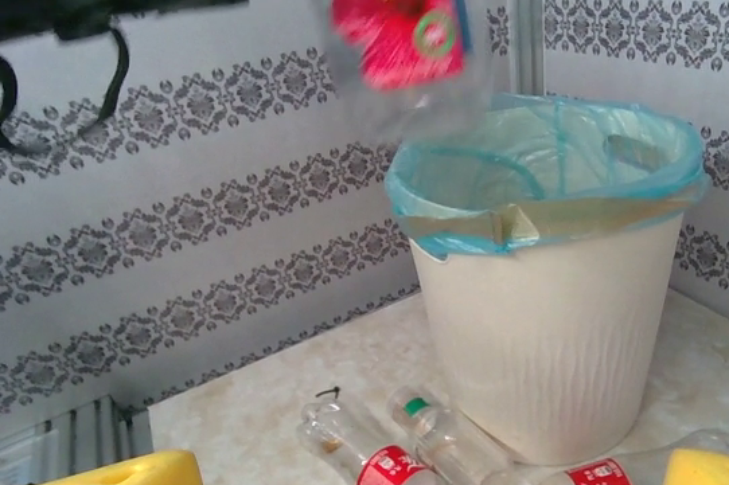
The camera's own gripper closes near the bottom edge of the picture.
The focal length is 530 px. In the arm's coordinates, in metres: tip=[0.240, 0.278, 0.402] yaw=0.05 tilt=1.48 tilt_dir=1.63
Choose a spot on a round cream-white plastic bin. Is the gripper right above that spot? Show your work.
Round cream-white plastic bin: at (552, 339)
Spot straight below the gripper: below the picture
Error right in the picture ~ 0.075 m
Error up in the picture ~ 0.285 m
Picture right, in the arm's axes = (cos(yaw), sin(yaw)) = (cos(0.05), sin(0.05)) = (0.999, 0.050)
Picture up, in the arm's axes = (-sin(yaw), cos(yaw)) = (-0.050, 0.999)
Move = error right * picture right + error up * picture up = 0.075 * (0.999, 0.050) + 0.285 * (-0.050, 0.999) = (0.061, 0.288) m
Target = tip + move = (0.240, 0.278) + (0.061, 0.288) = (0.301, 0.566) m
Length of the move = sqrt(0.061**2 + 0.288**2) = 0.294 m
Lined up (within 0.02 m)? 0.294 >= 0.02, so no
